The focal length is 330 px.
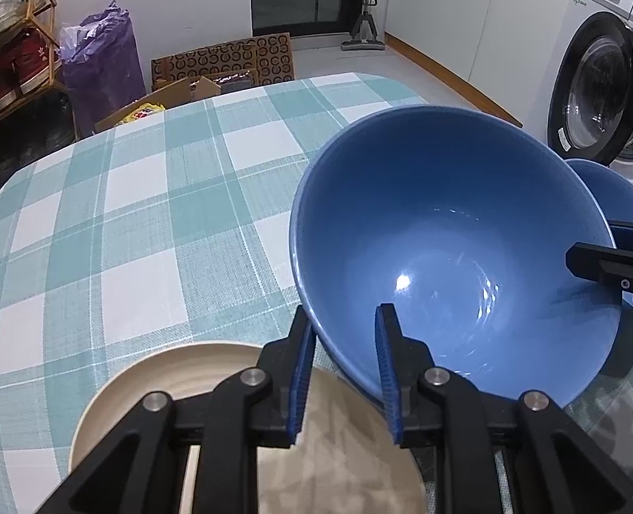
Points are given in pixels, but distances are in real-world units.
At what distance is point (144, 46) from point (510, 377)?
1211 millimetres

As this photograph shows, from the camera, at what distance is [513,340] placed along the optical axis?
162 millimetres

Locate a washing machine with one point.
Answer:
(632,99)

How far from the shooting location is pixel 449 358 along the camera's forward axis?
0.17m

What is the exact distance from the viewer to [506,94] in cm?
107.0

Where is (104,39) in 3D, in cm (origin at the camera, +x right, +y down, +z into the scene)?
(-51.3, -48.1, 51.3)

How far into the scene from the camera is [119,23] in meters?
0.55

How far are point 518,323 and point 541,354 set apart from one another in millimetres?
30

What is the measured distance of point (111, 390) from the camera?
0.15 meters

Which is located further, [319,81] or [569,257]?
[319,81]

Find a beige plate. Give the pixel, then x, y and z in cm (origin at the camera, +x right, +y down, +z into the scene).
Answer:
(178,385), at (-8.6, 8.0, 17.8)

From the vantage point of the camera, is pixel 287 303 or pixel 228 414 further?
pixel 287 303

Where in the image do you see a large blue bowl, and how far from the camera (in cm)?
[446, 257], 20.2 cm

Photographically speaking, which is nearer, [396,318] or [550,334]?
[396,318]

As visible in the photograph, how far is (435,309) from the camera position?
0.628ft

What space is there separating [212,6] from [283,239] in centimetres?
100.0

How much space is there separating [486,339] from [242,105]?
40.0 centimetres

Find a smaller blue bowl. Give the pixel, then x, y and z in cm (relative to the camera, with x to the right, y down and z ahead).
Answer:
[616, 195], at (29.0, -5.3, 21.4)

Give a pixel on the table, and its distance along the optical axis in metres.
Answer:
[110, 222], 0.284 metres

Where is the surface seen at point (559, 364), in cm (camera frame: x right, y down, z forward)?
(11.9, 5.8, 12.4)

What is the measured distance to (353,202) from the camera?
176 millimetres

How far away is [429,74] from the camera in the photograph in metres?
1.47
